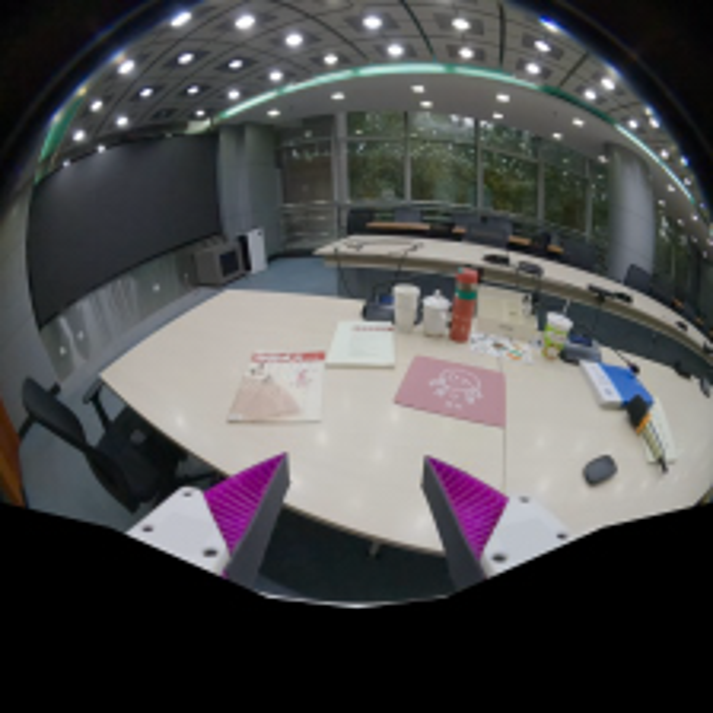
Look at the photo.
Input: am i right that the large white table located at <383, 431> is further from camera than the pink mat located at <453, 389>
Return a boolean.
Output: false
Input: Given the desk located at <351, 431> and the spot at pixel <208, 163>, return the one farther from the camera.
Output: The farther one is the spot at pixel <208, 163>.
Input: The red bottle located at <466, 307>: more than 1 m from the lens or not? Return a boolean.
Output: false
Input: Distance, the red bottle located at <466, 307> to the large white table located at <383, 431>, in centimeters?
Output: Roughly 45.9 cm.
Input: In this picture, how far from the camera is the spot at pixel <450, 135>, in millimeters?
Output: It's roughly 3675 mm from the lens.
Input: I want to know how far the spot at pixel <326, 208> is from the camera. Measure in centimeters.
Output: I'd say 491.0 cm.
